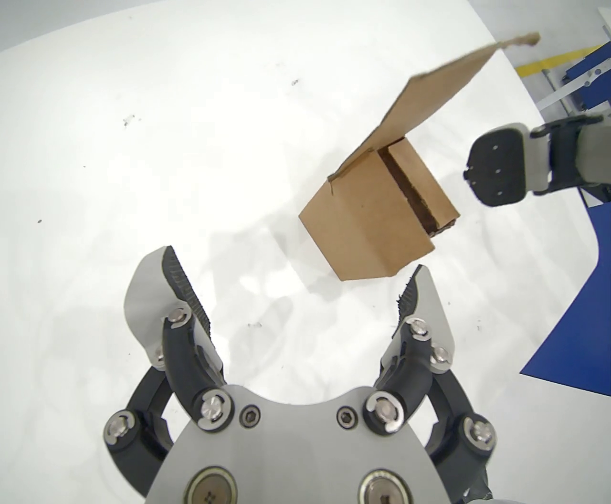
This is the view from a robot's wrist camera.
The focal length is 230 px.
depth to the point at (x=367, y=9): 29.2 cm
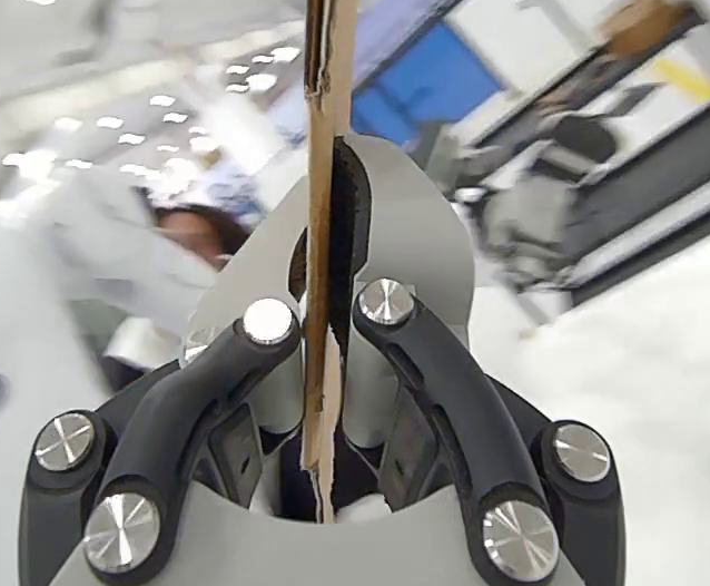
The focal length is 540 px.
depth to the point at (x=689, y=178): 125.5 cm
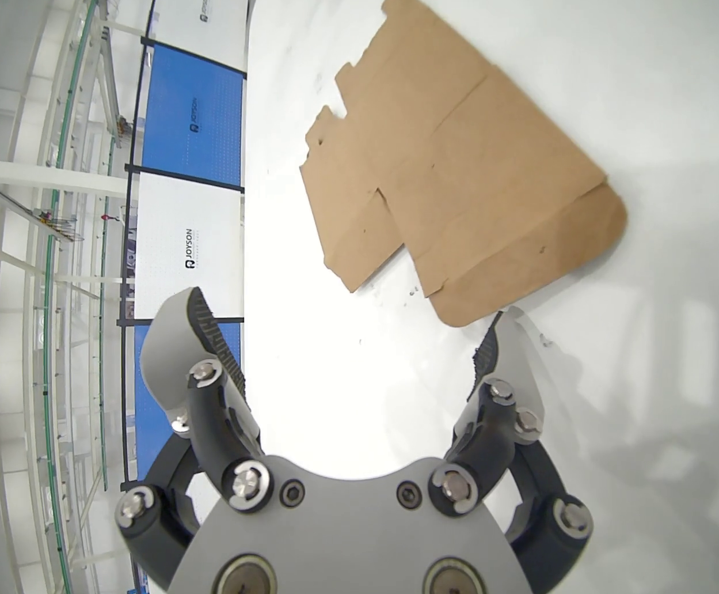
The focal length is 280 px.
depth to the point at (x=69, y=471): 336.6 cm
